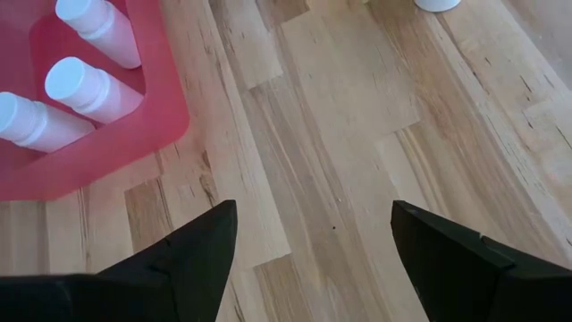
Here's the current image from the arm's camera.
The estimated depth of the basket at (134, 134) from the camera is 9.1 in.
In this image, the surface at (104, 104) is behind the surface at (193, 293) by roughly 6.6 in.
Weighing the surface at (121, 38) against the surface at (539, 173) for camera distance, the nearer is the surface at (539, 173).
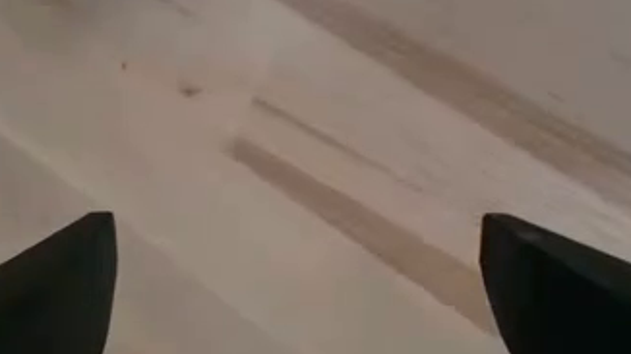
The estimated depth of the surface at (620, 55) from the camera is 4.7 in.
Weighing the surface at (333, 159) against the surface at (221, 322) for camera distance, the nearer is the surface at (333, 159).
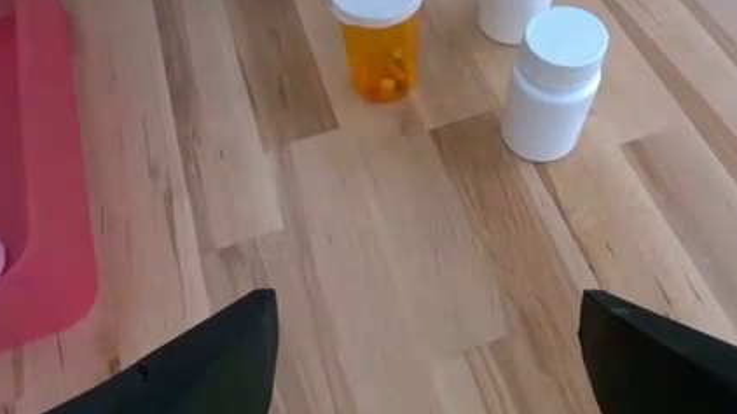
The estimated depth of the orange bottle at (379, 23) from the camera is 10.4 in.
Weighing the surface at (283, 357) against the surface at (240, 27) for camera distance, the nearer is the surface at (283, 357).
